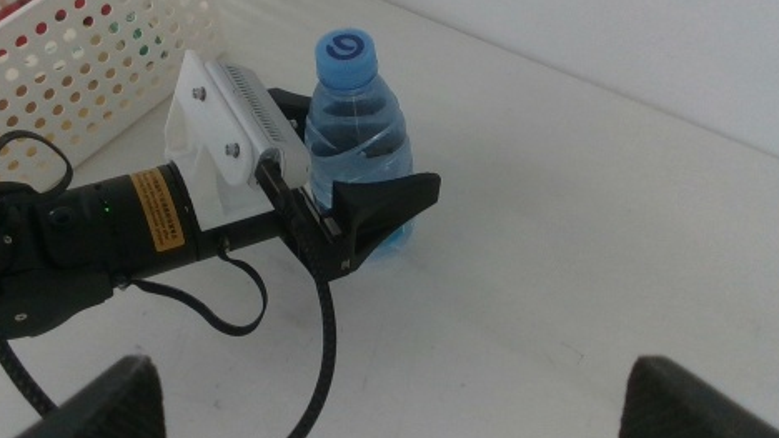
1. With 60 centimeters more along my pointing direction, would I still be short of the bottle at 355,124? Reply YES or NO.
NO
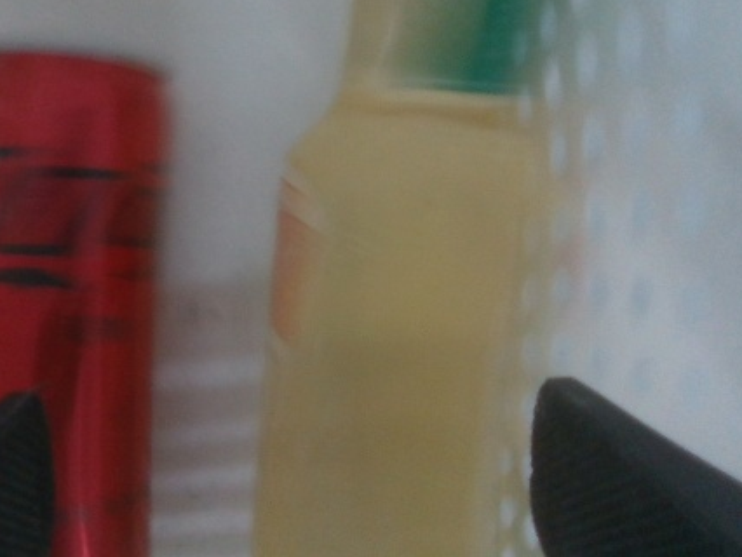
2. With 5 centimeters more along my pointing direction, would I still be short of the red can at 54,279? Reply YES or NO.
YES
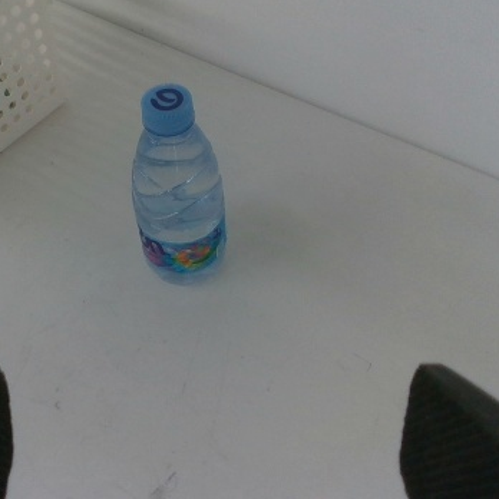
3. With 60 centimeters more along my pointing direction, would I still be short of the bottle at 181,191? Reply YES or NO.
NO
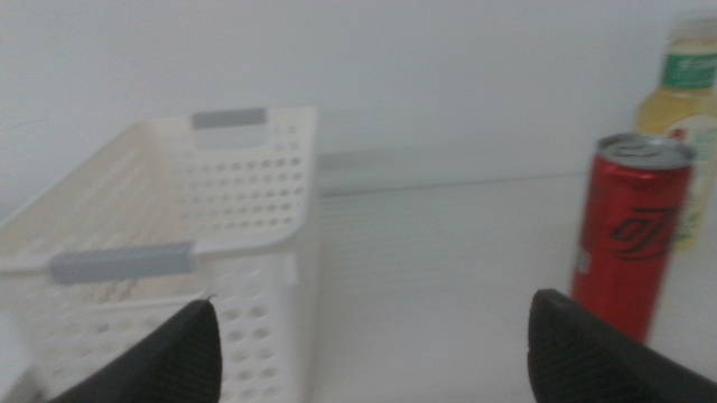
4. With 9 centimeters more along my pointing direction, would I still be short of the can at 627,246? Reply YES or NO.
YES
